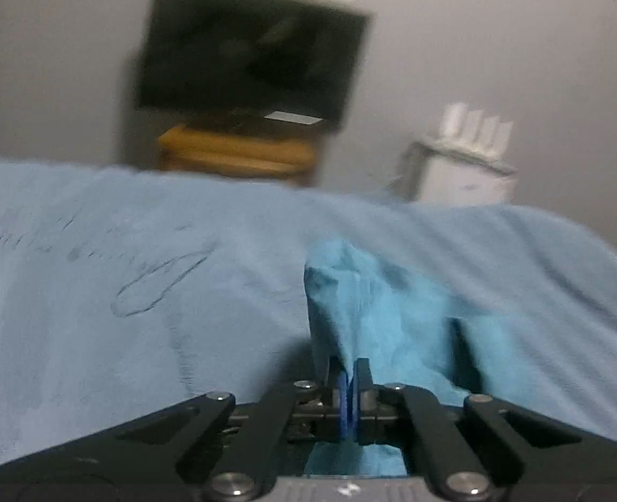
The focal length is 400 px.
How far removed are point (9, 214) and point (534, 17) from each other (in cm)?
195.4

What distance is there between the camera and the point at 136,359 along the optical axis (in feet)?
0.99

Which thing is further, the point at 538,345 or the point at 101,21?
the point at 101,21

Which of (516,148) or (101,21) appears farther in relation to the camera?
(516,148)

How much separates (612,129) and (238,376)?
7.138 ft

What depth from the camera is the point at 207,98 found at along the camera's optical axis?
53.21 inches

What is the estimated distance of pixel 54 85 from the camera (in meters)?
1.35

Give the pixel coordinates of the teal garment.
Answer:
(387, 311)

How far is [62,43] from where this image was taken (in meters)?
1.28

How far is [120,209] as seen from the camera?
500 millimetres

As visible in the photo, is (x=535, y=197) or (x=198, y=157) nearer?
(x=198, y=157)

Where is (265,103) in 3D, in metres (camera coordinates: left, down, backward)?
(0.166, -0.537, -1.383)

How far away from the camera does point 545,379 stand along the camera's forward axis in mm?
392

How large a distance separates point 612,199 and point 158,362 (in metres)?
2.30

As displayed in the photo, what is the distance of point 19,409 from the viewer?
0.22 m

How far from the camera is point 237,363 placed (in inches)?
12.40

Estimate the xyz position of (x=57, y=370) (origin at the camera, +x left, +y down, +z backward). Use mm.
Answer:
(208, 92, -267)

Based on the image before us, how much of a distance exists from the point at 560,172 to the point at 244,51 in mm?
1522
